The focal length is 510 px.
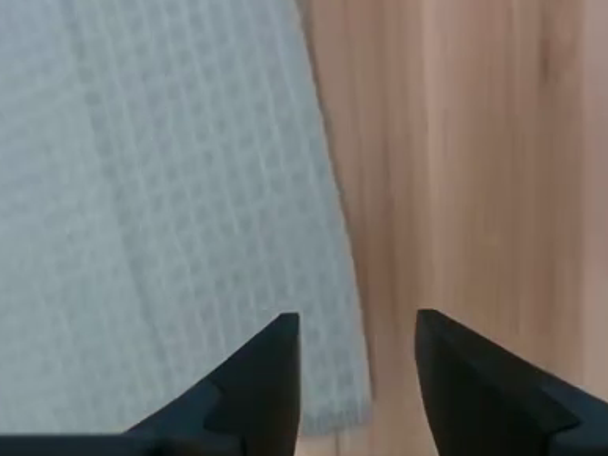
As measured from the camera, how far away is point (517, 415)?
6.2 cm

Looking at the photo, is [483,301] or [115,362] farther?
[115,362]

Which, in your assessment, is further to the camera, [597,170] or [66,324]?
[66,324]

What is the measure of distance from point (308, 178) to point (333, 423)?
82 mm

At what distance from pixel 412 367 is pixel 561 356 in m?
0.046

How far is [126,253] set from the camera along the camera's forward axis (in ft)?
0.569

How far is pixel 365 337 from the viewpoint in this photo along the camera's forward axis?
164mm

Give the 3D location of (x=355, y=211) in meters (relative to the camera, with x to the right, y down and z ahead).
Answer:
(0.016, -0.005, 0.160)

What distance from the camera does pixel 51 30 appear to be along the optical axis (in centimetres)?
16.9

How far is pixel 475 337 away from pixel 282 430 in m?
0.038

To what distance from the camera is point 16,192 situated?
17.7 cm

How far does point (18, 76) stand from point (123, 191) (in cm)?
5.3

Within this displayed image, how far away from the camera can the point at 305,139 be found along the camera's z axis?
16.0 cm

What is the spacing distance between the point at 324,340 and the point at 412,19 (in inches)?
4.04

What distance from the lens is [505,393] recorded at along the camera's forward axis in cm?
6.7

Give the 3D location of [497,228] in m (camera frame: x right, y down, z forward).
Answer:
(0.059, 0.000, 0.154)

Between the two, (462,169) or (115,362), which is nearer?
(462,169)

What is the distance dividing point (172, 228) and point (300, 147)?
5.1cm

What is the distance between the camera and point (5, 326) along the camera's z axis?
184 millimetres

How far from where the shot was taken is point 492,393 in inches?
2.71

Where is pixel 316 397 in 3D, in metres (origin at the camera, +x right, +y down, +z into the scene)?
(0.004, 0.057, 0.169)
